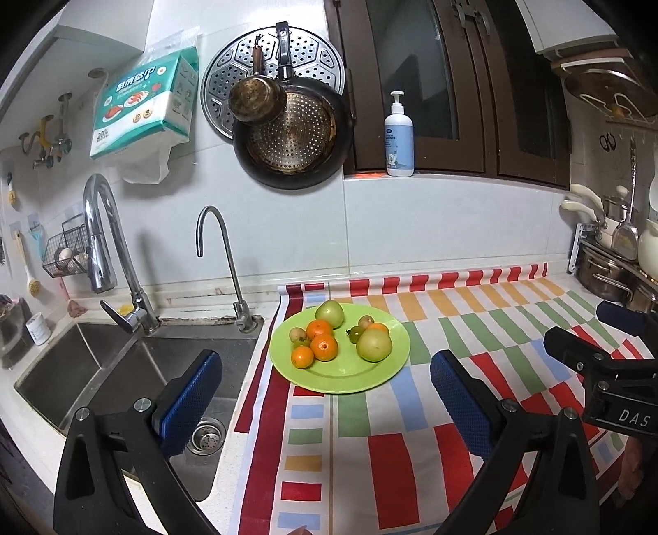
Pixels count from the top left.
A straight line from the steel sink located at (x=123, y=370) to pixel (x=327, y=291) would be fifty centimetres long.
A straight line from the green plate located at (x=382, y=372) to pixel (x=230, y=294) would be forty centimetres long.
A straight line from pixel (x=278, y=445) to pixel (x=339, y=245) would be forty centimetres long.
A straight line from pixel (x=176, y=216) to pixel (x=441, y=91) would be seventy centimetres long.
From the viewpoint of this photo, pixel (x=230, y=294) is fifty-seven centimetres away.
From the viewpoint of this photo, the steel sink located at (x=123, y=370) is thirty-nine centimetres away.
The distance between the lens and the green plate located at (x=382, y=372) is thirty-three centimetres.
Pixel (x=292, y=262) lies at roughly fifty-five centimetres from the camera.
